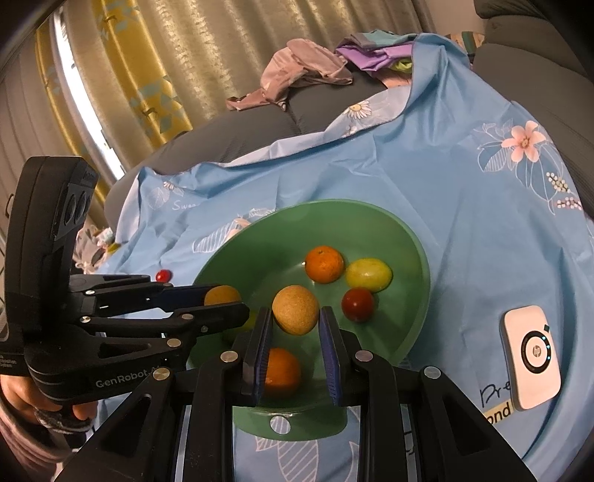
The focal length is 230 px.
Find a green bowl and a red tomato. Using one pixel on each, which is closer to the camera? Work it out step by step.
Green bowl: at (263, 258), depth ≈ 26.4 cm
Red tomato: at (357, 305), depth ≈ 19.1 cm
Depths: 19.1 < 26.4
Answer: red tomato
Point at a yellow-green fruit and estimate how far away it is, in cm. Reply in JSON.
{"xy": [370, 273], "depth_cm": 20.5}
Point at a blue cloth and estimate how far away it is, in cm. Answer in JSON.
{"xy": [492, 261], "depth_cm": 19.0}
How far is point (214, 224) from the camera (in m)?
0.449
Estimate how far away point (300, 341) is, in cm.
21.0
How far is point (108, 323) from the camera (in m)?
0.081
